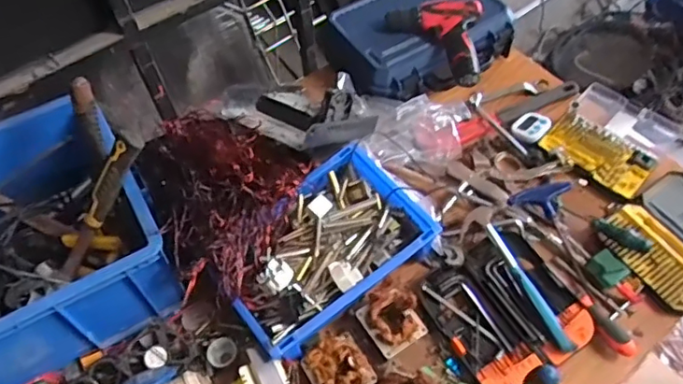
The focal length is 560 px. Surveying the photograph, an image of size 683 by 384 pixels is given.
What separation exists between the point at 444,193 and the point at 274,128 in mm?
322

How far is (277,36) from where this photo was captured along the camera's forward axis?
5.258 feet

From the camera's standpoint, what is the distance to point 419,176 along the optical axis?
1.011 meters

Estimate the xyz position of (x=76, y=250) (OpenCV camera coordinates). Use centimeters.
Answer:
(-40.1, 8.9, 87.7)

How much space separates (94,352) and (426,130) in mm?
658

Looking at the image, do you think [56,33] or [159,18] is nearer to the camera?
[56,33]

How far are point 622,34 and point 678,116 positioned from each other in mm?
445

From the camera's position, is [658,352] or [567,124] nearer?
[567,124]

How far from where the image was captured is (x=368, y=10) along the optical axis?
1112 mm

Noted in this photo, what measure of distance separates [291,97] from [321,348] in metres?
0.448

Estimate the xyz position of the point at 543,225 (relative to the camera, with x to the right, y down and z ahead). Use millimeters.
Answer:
(350, 58, 961)

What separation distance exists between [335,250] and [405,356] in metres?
0.193

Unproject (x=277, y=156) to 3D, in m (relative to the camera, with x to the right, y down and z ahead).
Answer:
(-0.103, -0.058, 0.919)

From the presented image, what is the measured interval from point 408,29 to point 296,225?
0.482m

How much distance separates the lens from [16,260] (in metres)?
0.908

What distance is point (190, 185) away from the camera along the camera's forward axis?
79.2cm

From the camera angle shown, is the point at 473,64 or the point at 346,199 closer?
the point at 346,199

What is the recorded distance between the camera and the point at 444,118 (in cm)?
105.8

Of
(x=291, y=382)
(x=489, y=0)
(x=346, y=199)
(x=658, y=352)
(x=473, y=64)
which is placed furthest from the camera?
(x=658, y=352)

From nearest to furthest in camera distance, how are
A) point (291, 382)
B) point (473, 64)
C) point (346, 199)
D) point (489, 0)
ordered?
1. point (291, 382)
2. point (346, 199)
3. point (473, 64)
4. point (489, 0)

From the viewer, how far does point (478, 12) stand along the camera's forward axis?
3.544 ft

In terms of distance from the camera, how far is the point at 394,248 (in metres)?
0.886

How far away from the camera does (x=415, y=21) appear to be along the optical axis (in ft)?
3.583
